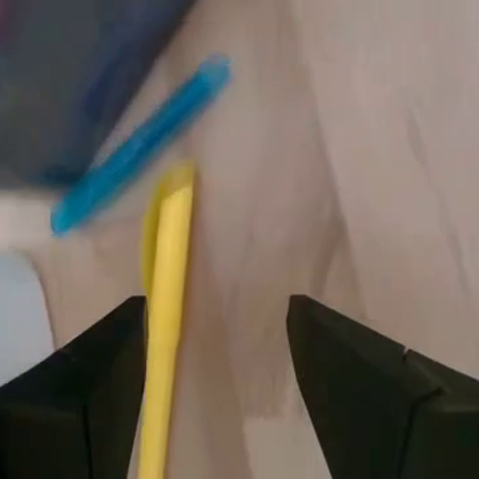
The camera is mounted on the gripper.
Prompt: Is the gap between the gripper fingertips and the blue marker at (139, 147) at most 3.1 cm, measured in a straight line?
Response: No.

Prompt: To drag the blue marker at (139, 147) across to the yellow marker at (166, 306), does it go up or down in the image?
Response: Down.

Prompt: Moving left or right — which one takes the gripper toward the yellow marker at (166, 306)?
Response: Left.

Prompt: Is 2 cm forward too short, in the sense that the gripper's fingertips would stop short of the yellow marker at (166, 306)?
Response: Yes.

